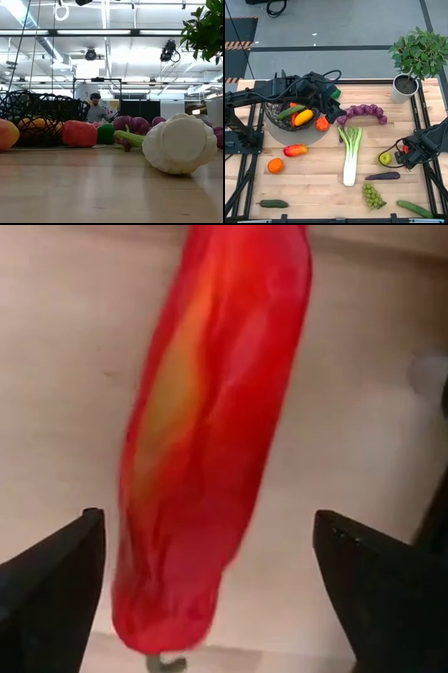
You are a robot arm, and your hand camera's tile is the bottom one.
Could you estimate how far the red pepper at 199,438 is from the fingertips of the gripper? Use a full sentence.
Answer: The straight-line distance between the gripper tips and the red pepper at 199,438 is 3.0 cm.
